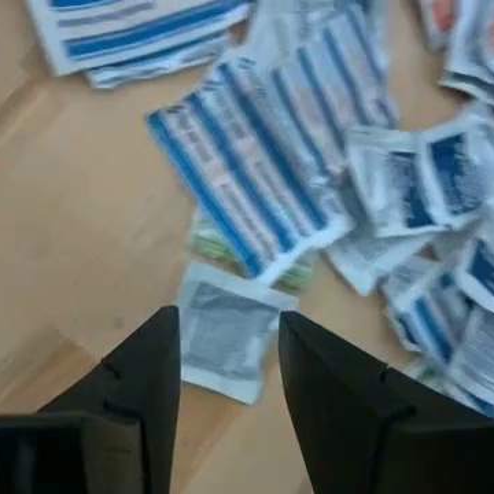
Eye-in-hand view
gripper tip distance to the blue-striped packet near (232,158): 9 cm.
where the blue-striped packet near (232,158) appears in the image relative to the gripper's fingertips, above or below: Above.
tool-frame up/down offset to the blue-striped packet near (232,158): Up: 3 cm.
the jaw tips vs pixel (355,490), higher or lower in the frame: Higher.
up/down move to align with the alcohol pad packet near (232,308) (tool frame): Down: 3 cm.
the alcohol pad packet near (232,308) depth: 18 cm.
